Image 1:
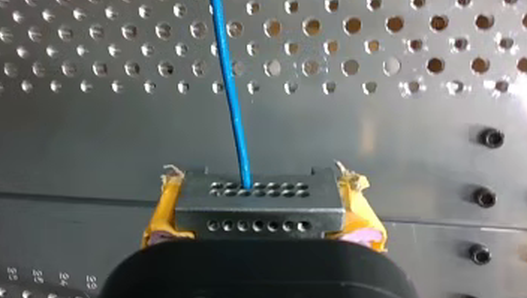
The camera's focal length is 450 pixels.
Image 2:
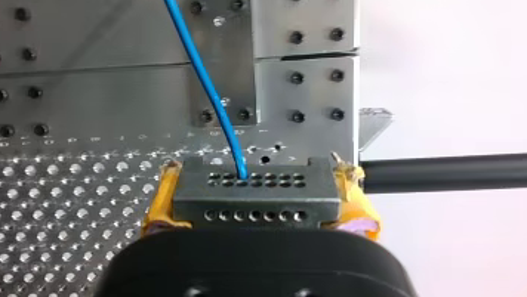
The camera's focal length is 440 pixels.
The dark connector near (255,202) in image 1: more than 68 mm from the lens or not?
yes

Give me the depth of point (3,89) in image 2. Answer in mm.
About 372 mm from the camera.

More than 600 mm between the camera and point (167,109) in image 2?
no

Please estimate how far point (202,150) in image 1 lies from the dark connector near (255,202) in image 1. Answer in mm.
approx 149 mm

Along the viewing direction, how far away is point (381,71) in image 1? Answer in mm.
Around 230 mm.

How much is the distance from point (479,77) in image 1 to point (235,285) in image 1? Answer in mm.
approx 191 mm

